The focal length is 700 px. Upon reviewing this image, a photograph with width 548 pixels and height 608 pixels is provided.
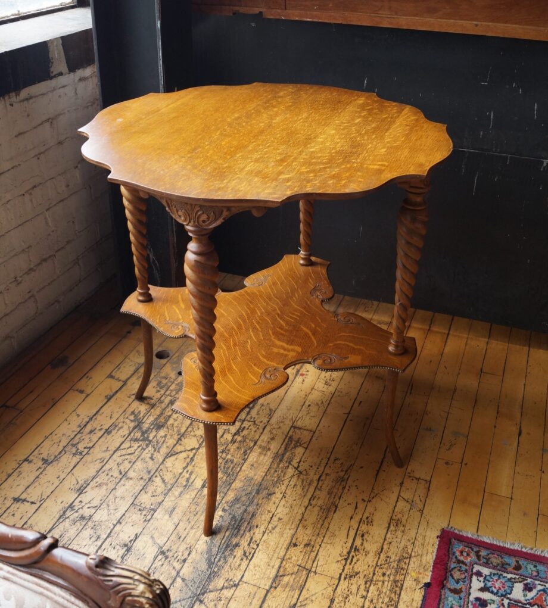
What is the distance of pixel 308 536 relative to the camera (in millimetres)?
1890

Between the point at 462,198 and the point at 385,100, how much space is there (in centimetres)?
65

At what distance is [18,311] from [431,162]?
157cm

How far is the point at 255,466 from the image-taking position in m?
2.12

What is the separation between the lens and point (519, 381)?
2504 millimetres

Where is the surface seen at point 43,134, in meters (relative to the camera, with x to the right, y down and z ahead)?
(-0.82, -0.60, 2.47)

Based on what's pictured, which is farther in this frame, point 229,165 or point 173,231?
point 173,231

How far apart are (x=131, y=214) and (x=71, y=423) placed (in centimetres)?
72

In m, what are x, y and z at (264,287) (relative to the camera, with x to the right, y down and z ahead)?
(-0.03, -0.06, 2.33)

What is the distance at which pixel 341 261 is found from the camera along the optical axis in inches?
115

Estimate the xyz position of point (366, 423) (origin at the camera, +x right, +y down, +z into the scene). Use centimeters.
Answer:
(31, 40, 231)

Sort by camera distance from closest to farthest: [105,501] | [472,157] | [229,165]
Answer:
1. [229,165]
2. [105,501]
3. [472,157]

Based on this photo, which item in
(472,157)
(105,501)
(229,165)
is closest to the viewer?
(229,165)

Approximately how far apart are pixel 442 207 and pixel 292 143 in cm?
104

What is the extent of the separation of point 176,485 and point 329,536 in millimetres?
474

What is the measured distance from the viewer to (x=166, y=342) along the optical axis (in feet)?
8.85

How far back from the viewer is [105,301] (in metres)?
2.91

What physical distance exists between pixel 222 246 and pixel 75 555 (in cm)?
232

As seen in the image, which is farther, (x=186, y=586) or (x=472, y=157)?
(x=472, y=157)

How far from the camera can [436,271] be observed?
9.14 feet

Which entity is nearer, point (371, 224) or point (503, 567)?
point (503, 567)

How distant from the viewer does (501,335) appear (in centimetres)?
275

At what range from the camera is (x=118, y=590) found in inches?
30.0
